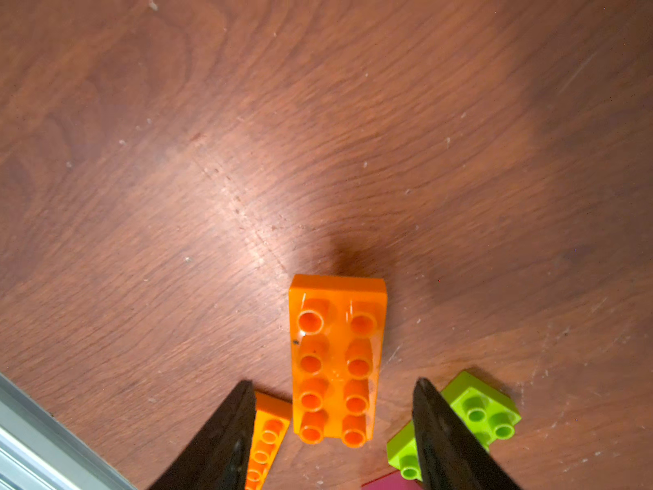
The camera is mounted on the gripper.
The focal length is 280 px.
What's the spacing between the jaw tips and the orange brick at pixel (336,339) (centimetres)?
2.0 cm
